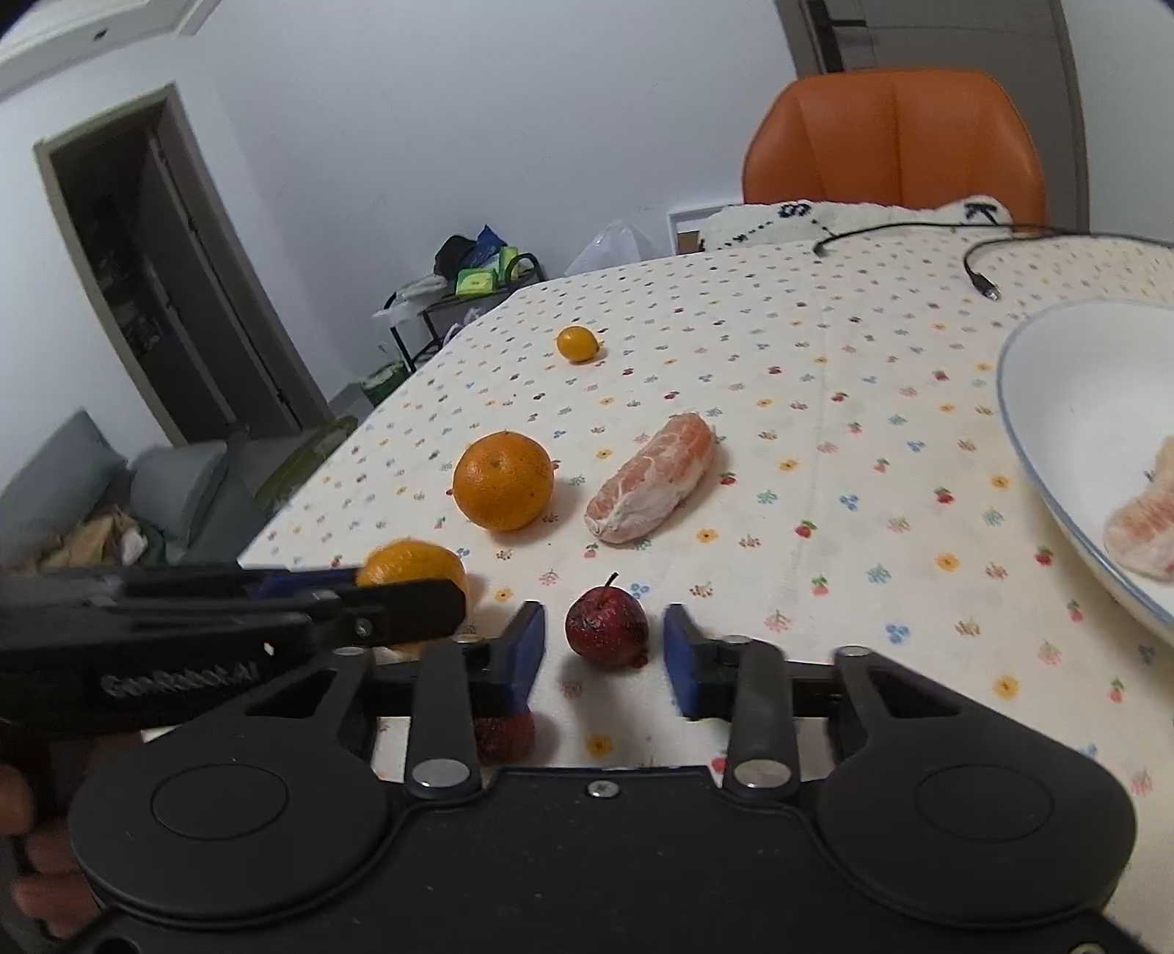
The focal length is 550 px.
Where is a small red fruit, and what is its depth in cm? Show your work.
Position in the image: (605, 621)
Opposite edges: (584, 593), (631, 665)
Size in pixels = √((631 − 584)² + (665 − 593)²) = 86 px
Physical size ≈ 2.7 cm
Distance = focal length × physical size ÷ size in pixels = 550 × 2.7 ÷ 86 = 17.3 cm
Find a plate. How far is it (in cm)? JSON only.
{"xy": [1070, 398], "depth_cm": 16.4}
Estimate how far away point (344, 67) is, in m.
1.46
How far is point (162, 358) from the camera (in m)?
2.69
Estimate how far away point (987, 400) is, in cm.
20.1
